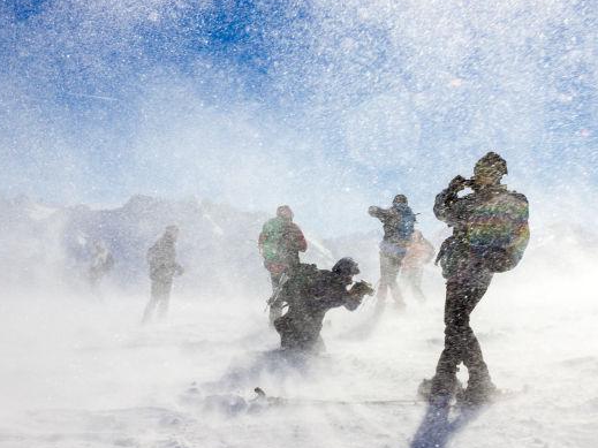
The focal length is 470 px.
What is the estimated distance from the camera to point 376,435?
4005 mm

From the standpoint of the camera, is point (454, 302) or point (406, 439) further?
point (454, 302)

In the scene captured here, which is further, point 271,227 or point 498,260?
point 271,227

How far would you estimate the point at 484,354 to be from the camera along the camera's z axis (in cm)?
676

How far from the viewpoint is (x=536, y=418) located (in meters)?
4.00

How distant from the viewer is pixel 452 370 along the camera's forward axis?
15.3 ft

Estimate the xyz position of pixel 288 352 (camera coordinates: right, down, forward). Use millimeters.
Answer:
(-160, 1955, 7090)

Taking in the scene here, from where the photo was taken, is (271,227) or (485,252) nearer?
(485,252)

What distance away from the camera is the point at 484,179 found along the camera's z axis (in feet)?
15.1

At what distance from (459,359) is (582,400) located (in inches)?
41.2

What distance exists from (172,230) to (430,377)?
34.4ft

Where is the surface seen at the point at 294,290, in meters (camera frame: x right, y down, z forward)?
(-0.08, 1.07, 7.42)

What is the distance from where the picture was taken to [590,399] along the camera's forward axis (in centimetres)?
419

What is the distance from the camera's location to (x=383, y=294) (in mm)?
11243

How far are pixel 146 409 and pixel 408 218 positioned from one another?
7650 millimetres

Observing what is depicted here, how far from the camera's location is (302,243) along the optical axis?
9.21 meters

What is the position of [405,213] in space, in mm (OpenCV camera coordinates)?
(2458, -225, 10956)

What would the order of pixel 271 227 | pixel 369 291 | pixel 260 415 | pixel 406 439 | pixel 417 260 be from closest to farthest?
pixel 406 439
pixel 260 415
pixel 369 291
pixel 271 227
pixel 417 260

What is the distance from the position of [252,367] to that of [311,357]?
0.97 m

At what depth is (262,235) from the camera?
370 inches

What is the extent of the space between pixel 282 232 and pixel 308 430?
5387 millimetres

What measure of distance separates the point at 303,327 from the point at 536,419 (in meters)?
3.79

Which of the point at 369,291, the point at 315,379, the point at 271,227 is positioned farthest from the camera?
the point at 271,227
